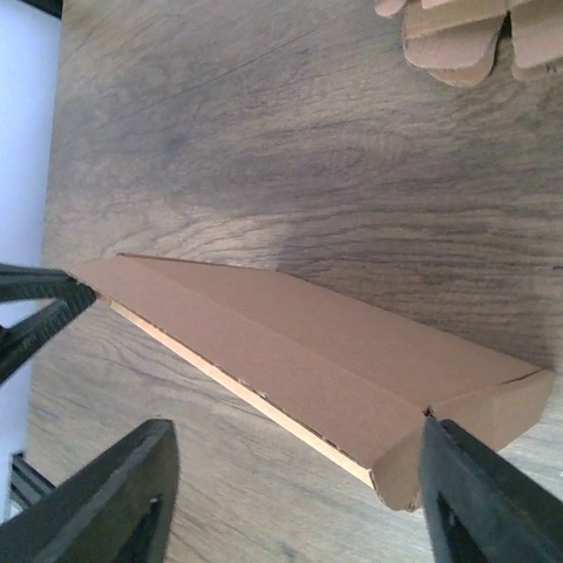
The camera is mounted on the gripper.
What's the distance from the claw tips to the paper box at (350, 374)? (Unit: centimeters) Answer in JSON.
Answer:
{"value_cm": 5.9}
